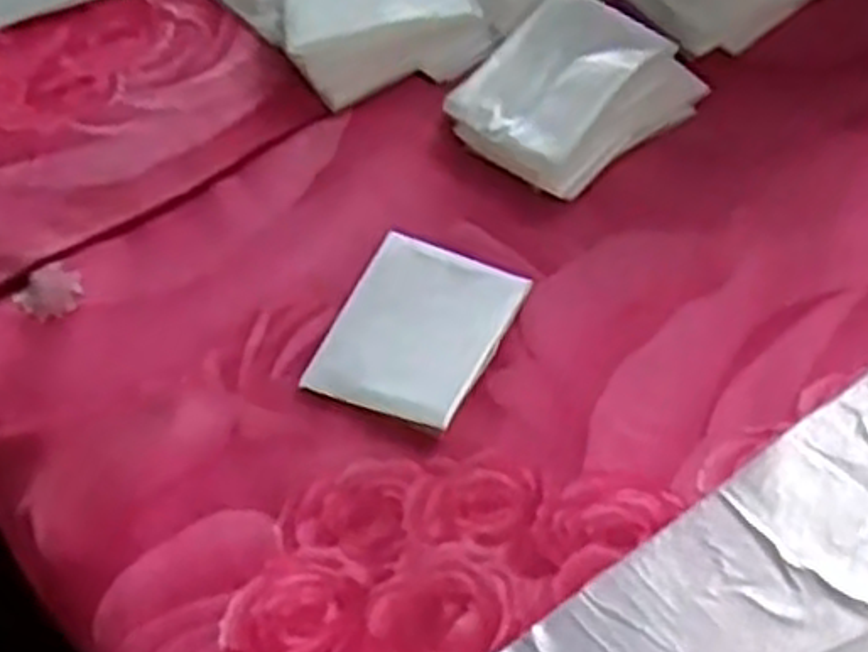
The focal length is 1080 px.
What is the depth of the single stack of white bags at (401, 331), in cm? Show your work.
Edge pixels: (463, 255), (373, 411)
Real size ≈ 7.3 cm
Size in the image = sqrt((463 - 373)^2 + (411 - 255)^2) = 180 px
Distance = focal length * real size / size in the image = 1080 * 7.3 / 180 = 43.8 cm
